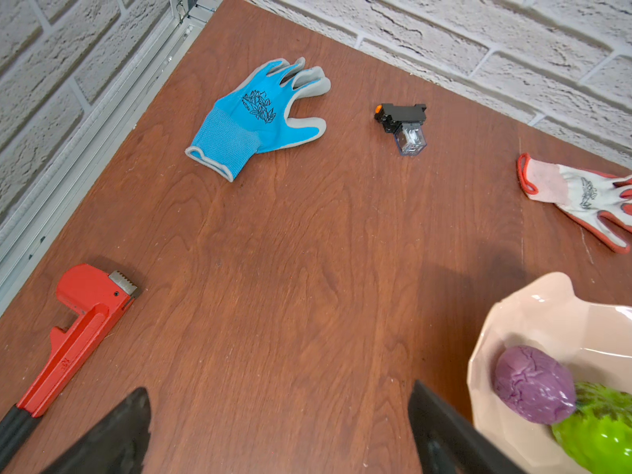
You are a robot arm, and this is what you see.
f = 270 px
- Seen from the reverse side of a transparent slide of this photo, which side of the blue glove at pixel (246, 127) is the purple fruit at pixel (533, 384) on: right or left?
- left
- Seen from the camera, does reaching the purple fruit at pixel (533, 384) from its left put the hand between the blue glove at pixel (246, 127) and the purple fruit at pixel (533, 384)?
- yes
